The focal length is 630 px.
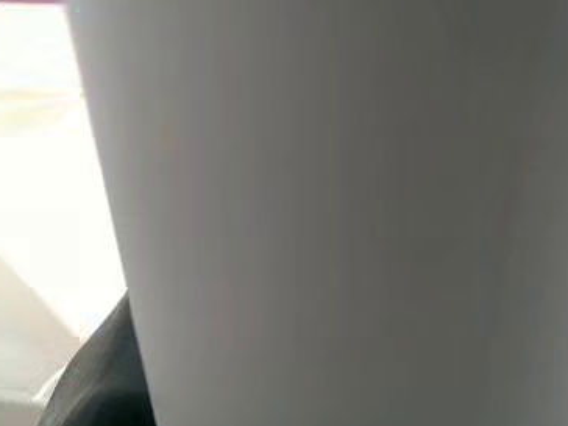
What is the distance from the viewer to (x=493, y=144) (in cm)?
4.8

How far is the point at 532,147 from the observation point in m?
0.048

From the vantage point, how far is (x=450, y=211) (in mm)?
50

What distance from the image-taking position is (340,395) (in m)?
0.061

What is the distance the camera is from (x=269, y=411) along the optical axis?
63mm

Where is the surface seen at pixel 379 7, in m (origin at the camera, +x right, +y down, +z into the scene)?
(0.007, -0.014, 0.043)

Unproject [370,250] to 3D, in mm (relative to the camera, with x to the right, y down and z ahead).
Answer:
(7, 3, 52)

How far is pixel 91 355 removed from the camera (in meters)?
0.073

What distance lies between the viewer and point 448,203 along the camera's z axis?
5.0 centimetres

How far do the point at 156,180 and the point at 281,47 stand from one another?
0.017 meters

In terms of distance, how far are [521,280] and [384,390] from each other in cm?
1.7

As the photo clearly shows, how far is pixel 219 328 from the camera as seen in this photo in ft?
0.196

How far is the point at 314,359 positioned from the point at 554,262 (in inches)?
0.90

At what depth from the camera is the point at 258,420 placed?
0.064 metres

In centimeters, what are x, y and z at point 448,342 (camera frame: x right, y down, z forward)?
(1.5, 1.2, 5.7)

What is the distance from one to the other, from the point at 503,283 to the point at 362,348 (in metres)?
0.014

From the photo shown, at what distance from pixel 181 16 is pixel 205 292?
25 millimetres
